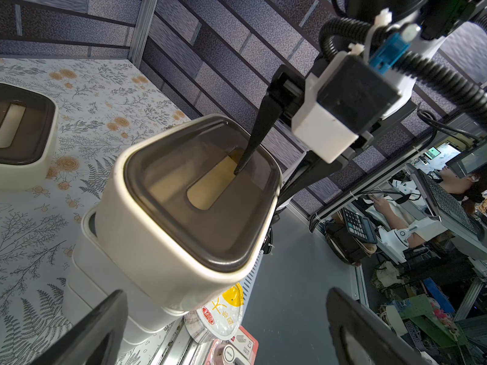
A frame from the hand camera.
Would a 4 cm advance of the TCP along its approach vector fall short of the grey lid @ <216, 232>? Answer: yep
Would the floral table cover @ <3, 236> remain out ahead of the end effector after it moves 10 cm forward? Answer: yep
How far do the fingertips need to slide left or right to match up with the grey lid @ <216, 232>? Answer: 0.6 cm left
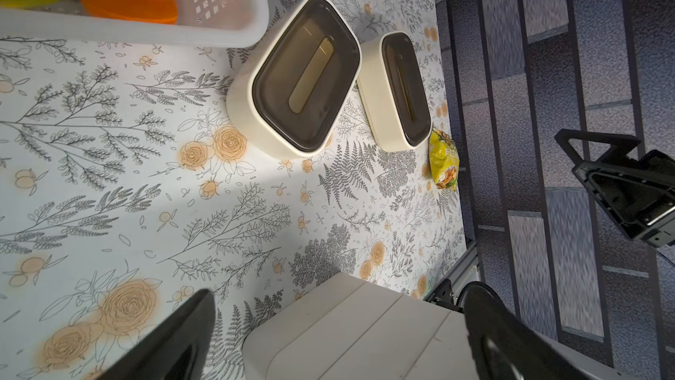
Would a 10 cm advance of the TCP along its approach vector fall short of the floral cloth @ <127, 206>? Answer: yep
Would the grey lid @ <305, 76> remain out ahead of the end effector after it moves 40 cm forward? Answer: nope
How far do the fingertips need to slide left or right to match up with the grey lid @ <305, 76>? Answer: 3.7 cm left
